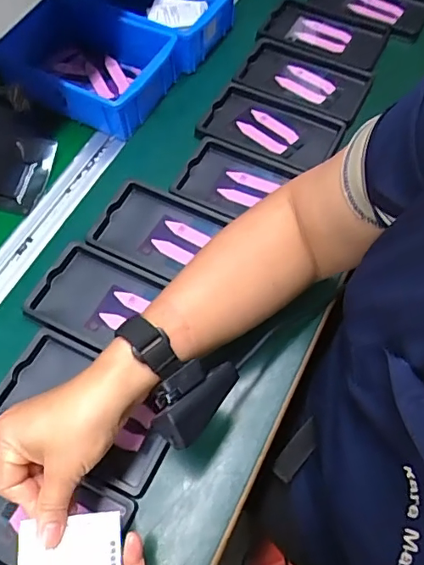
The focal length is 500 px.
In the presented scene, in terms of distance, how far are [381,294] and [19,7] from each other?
0.381 meters

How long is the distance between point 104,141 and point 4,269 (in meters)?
0.198

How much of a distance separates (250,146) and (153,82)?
0.133 metres

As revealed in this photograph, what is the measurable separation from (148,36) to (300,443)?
1.684 ft

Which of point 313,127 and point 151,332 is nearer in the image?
point 151,332

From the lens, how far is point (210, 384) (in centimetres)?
36.0

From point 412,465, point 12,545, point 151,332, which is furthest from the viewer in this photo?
point 12,545

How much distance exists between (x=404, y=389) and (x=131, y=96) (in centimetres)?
43.1

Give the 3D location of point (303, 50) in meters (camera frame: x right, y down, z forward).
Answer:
(0.121, -0.308, 0.663)

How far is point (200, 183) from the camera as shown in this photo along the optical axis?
1.847 feet

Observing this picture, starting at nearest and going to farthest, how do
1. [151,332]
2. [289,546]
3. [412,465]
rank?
1. [412,465]
2. [151,332]
3. [289,546]

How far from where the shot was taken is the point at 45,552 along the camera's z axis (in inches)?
13.38

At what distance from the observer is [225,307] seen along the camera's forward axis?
38.3 cm

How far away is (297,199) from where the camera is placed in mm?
394

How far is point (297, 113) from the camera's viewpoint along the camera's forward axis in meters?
0.603

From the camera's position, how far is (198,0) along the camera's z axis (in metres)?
0.673

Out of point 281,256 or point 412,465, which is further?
point 281,256

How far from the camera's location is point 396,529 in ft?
0.861

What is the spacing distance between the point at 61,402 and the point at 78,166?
33.4 cm

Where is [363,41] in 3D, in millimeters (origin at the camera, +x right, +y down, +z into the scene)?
(202, -322, 663)

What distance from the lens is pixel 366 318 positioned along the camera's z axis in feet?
1.093

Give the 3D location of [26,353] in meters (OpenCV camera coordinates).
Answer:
(-0.172, 0.066, 0.463)
